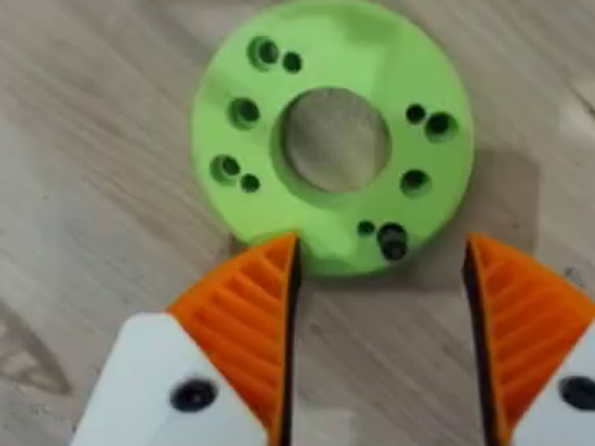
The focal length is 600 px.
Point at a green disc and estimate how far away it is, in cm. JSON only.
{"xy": [321, 41], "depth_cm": 17.5}
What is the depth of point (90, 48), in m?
0.20
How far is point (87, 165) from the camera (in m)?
0.21
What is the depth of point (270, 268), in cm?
17.8
